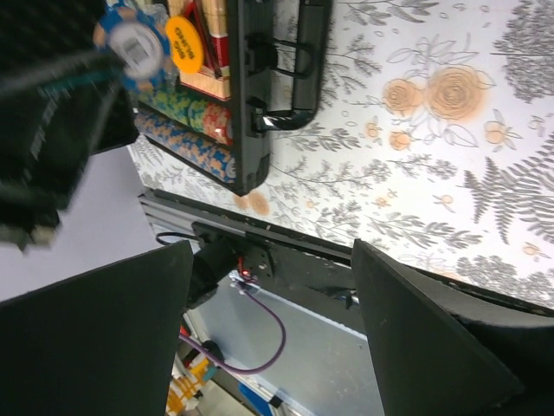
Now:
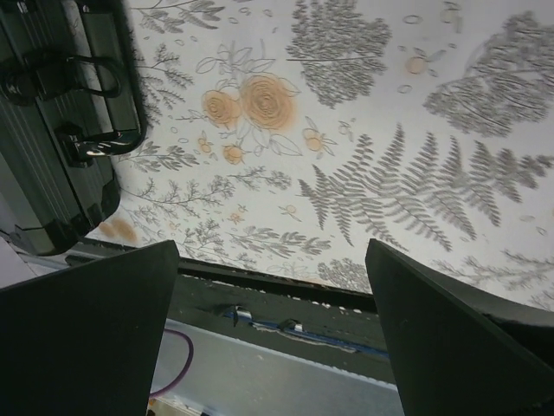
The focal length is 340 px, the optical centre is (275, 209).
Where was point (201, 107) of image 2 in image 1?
[381, 93]
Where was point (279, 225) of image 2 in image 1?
[427, 214]
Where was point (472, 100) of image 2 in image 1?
out of view
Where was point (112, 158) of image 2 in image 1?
[272, 135]
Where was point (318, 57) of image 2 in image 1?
[529, 52]
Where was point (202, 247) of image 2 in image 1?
[335, 228]
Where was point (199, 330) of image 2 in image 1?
[304, 310]
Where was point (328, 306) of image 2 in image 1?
hidden
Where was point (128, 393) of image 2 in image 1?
on the gripper
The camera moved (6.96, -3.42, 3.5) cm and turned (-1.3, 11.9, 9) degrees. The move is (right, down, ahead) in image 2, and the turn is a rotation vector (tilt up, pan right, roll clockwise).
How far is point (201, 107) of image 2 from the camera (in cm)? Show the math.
Match in image 1: (381, 93)
Lens distortion: small
Without the rotation = (381, 93) rotated by (1.3, -11.9, -9) degrees = (289, 79)
Shift in x = 289 - 201 = 88 px
Pixels from centre = 289 - 275 = 14 px
Depth = (focal length × move right - pixels from centre × move ahead) / shift = (340 × 6.96 - 14 × 3.5) / 88 = (2366.4 - 49) / 88 = 2317.4 / 88 = 26.3 cm
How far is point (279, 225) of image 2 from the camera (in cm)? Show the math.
Match in image 1: (427, 214)
Lens distortion: small
Without the rotation = (427, 214) rotated by (1.3, -11.9, -9) degrees = (347, 189)
Shift in x = 347 - 279 = 68 px
Pixels from centre = 347 - 275 = 72 px
Depth = (focal length × move right - pixels from centre × move ahead) / shift = (340 × 6.96 - 72 × 3.5) / 68 = (2366.4 - 252) / 68 = 2114.4 / 68 = 31.1 cm
